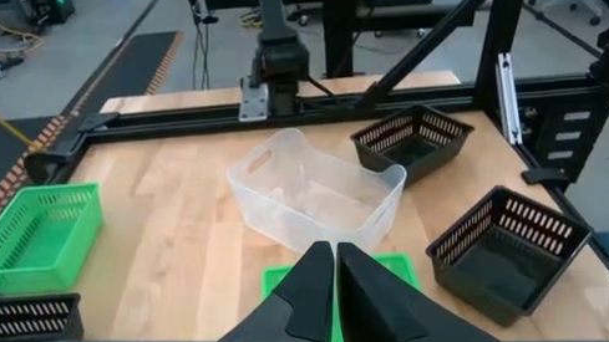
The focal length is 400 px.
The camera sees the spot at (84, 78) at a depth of 282.3 cm.
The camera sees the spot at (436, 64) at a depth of 252.5 cm.
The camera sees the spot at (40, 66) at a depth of 305.1 cm.
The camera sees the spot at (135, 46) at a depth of 323.7 cm.
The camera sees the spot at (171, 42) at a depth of 322.7 cm.
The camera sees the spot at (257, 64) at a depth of 68.2 cm.
